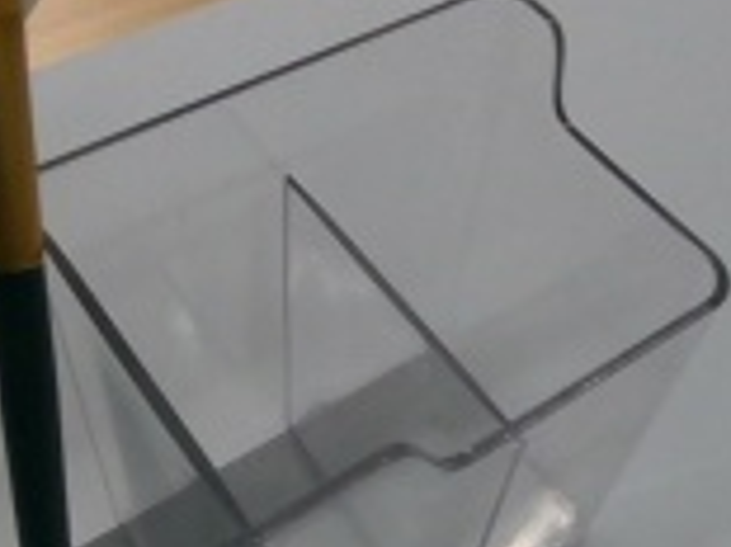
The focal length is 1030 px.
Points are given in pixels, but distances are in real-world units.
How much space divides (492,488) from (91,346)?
0.059m

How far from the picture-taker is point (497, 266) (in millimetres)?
202

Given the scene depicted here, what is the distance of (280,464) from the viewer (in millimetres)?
220

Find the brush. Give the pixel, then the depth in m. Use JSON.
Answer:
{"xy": [16, 351], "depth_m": 0.135}

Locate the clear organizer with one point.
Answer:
[346,450]

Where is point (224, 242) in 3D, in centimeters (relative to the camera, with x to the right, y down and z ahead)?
(-2.3, -0.5, 17.0)

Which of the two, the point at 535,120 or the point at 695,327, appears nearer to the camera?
the point at 695,327

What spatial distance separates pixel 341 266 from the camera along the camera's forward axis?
0.164 meters

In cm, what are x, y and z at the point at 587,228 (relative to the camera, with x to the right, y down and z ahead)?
(3.8, -0.7, 17.5)

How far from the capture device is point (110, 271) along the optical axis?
0.159 metres

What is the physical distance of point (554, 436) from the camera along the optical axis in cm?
14.4

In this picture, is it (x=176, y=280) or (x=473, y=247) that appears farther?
(x=473, y=247)

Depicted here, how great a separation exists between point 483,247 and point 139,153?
0.081 metres

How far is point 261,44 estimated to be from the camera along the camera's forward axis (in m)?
0.318

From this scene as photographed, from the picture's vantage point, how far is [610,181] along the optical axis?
0.165 metres

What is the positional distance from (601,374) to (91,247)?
7.5 centimetres

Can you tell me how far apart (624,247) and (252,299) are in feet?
0.216

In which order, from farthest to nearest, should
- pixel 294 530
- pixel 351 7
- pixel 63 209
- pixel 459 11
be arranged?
pixel 351 7 → pixel 459 11 → pixel 63 209 → pixel 294 530

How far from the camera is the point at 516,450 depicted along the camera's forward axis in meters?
0.137
